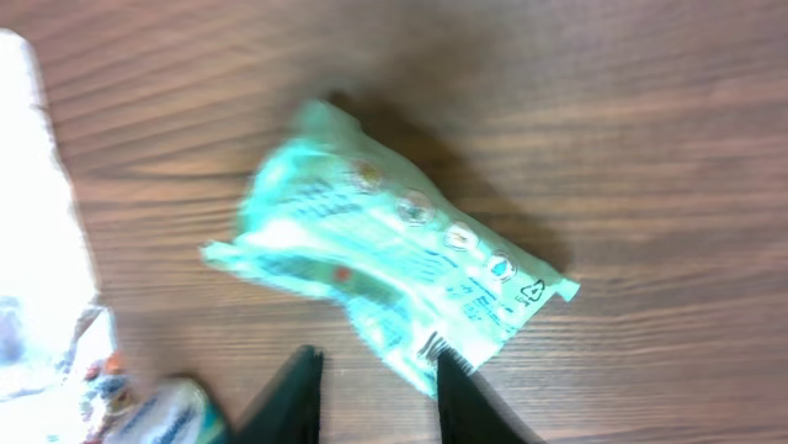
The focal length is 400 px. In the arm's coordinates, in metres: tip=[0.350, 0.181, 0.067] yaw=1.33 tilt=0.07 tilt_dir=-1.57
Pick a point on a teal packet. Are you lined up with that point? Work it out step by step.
Teal packet: at (382, 265)
Spot straight below the gripper: (399, 264)
Error right in the picture ~ -0.006 m
Error up in the picture ~ -0.001 m
Picture right, in the arm's axes = (cos(yaw), sin(yaw)) = (cos(1.33), sin(1.33)) = (0.238, 0.971)
Picture up, in the arm's axes = (-sin(yaw), cos(yaw)) = (-0.971, 0.238)
Move = error right * picture right + error up * picture up = -0.006 * (0.238, 0.971) + (-0.001) * (-0.971, 0.238) = (0.000, -0.006) m
New position = tip + move = (0.350, 0.181) + (0.000, -0.006) = (0.350, 0.175) m
Length of the move = sqrt(0.000**2 + (-0.006)**2) = 0.006 m
Lined up (within 0.02 m)? 0.006 < 0.02, so yes
